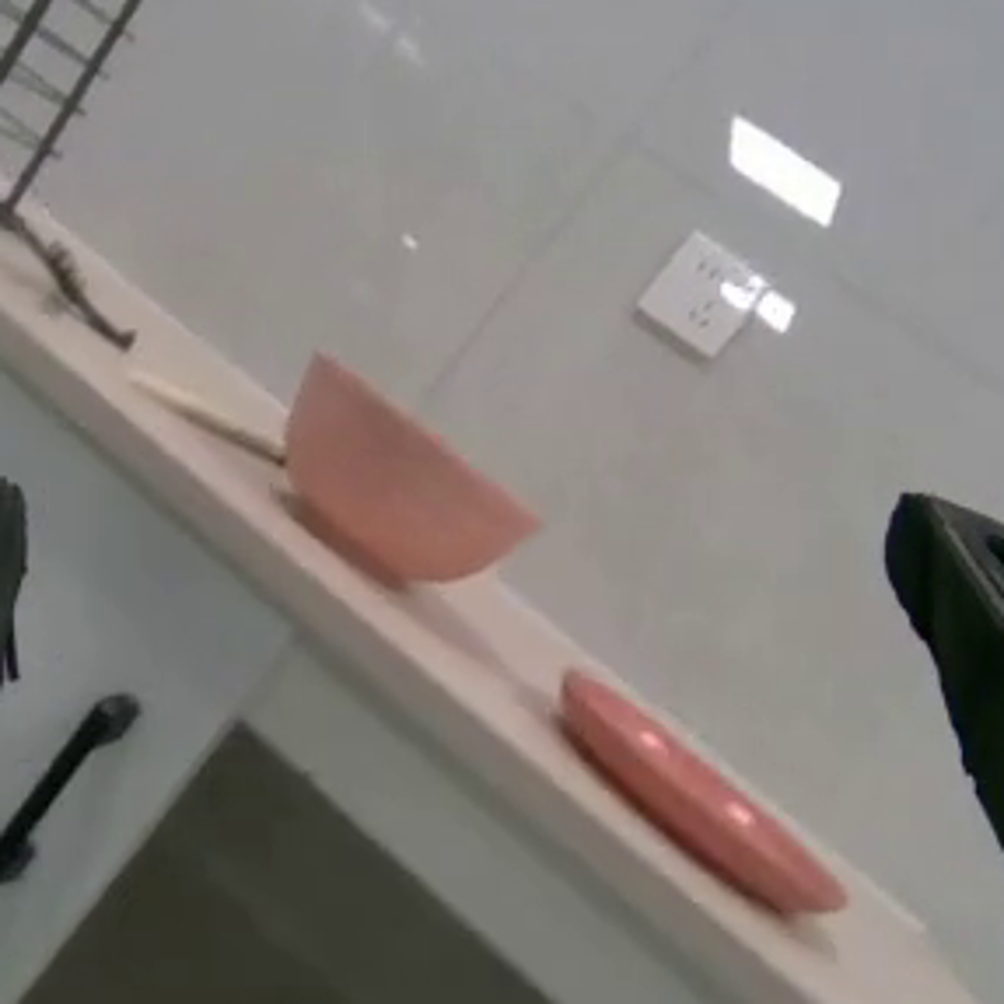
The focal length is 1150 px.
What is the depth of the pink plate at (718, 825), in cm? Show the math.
Actual size ~ 15.5 cm
Edge pixels: (560, 693), (823, 912)
Size in the image = sqrt((823 - 560)**2 + (912 - 693)**2) = 342 px
Depth = focal length * actual size / size in the image = 1150 * 15.5 / 342 = 52.1 cm
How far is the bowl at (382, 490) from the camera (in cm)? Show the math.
Actual size ~ 12.4 cm
Edge pixels: (290, 417), (482, 569)
Size in the image = sqrt((482 - 290)**2 + (569 - 417)**2) = 245 px
Depth = focal length * actual size / size in the image = 1150 * 12.4 / 245 = 58.2 cm
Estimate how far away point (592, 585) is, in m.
1.023
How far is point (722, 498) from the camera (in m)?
0.994
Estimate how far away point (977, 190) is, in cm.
94.3
